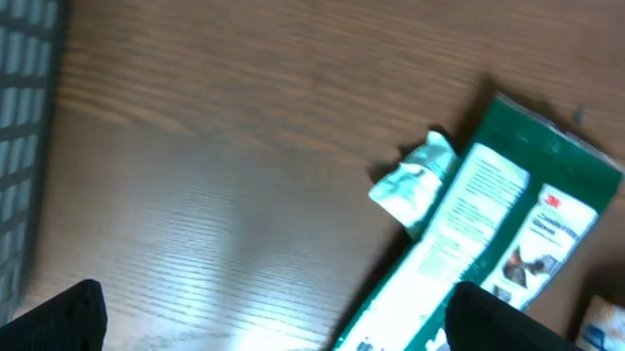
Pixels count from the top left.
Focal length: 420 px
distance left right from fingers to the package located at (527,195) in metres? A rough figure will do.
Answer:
right by 0.21 m
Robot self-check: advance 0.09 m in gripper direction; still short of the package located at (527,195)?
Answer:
yes
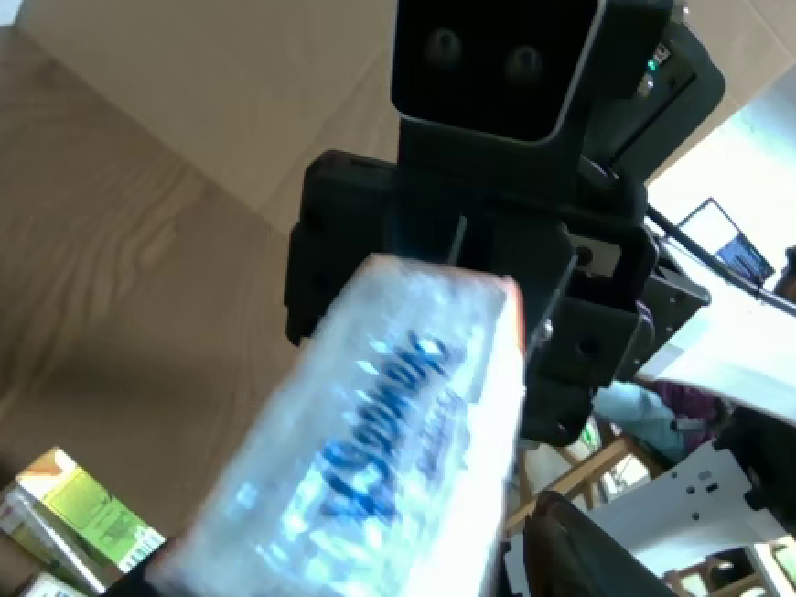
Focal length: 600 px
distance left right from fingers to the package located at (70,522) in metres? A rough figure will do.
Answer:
left by 0.21 m
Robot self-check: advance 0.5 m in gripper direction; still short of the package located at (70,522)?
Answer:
no
